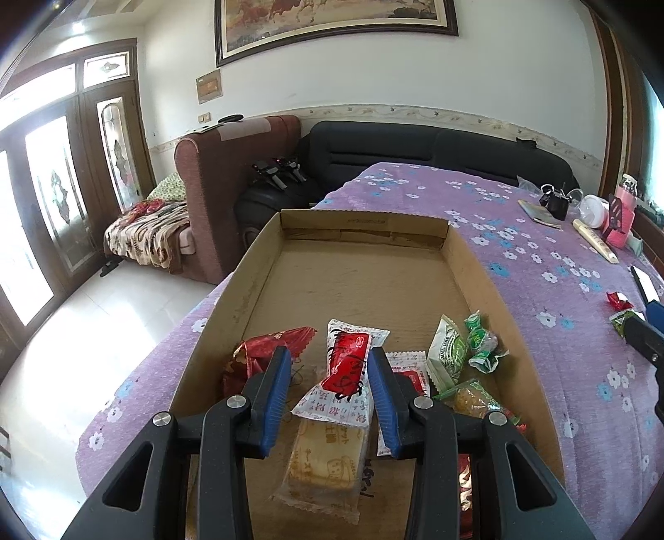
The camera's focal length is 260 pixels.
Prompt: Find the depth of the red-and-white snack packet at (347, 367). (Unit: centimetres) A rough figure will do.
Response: 13 centimetres

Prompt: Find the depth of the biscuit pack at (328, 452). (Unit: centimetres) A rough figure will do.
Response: 11 centimetres

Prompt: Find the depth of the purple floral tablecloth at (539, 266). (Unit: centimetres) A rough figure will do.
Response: 26 centimetres

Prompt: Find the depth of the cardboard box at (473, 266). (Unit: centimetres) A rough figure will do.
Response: 21 centimetres

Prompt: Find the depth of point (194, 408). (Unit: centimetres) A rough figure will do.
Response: 12 centimetres

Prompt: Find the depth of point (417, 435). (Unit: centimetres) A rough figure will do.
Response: 6 centimetres

